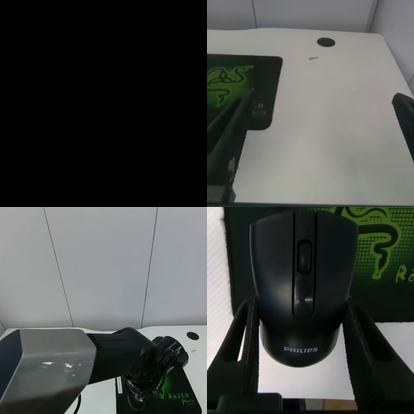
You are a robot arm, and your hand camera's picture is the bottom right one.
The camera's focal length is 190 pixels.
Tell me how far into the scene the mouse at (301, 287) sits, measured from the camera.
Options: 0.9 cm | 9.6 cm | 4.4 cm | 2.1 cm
9.6 cm
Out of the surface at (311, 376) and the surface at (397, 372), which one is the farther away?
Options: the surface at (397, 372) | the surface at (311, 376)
the surface at (311, 376)
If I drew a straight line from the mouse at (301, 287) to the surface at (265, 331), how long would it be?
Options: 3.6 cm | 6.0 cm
3.6 cm
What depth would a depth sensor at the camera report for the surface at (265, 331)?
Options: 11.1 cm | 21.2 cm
11.1 cm
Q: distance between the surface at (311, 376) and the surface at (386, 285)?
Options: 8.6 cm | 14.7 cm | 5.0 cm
14.7 cm
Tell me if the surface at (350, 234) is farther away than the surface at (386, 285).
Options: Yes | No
No
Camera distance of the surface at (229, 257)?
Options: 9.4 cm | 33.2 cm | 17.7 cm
17.7 cm
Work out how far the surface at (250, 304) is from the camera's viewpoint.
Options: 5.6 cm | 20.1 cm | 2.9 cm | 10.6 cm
10.6 cm
